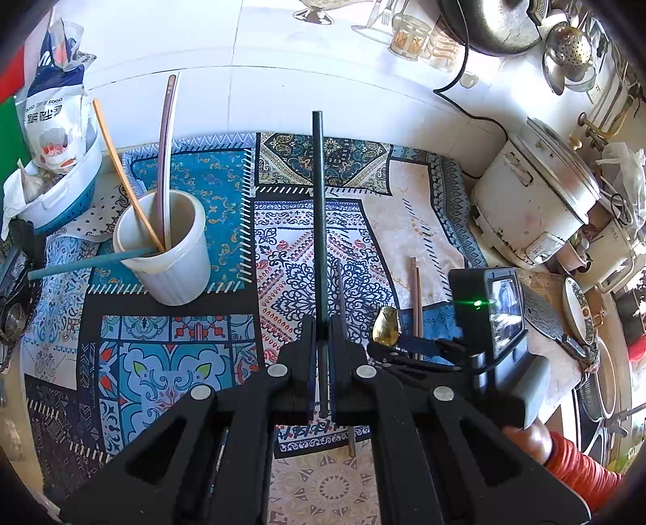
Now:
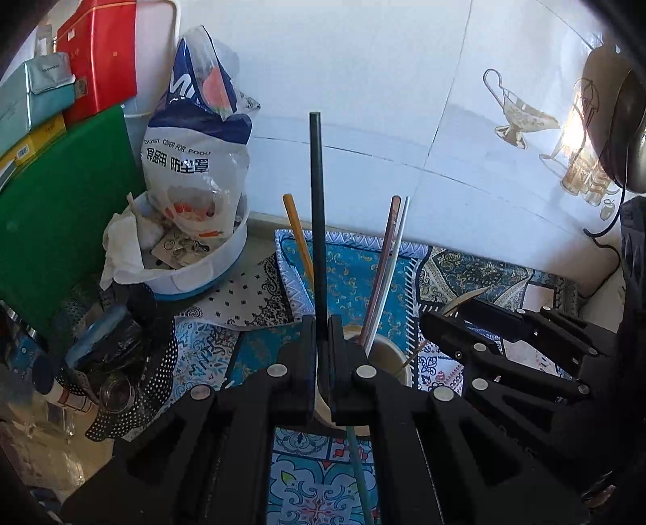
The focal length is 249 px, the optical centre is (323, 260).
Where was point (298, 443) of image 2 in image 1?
[143, 328]
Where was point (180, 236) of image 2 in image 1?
[53, 178]
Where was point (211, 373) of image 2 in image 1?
[79, 284]
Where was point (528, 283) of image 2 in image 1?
[389, 159]
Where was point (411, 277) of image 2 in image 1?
[249, 167]
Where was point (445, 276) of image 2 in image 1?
[286, 160]
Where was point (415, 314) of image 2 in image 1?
[251, 195]
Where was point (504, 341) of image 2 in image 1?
[365, 212]
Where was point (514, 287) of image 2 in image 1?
[372, 164]
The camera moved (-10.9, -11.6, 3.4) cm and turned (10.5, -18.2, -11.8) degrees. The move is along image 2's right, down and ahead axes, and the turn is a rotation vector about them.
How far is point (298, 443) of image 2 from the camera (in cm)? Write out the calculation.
Same point in image 1: (143, 328)
Lens distortion: too large to triangulate
Estimated depth ≈ 21.3 cm
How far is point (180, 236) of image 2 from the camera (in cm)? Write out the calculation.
Same point in image 1: (53, 178)
Lens distortion: too large to triangulate
Estimated depth ≈ 28.3 cm
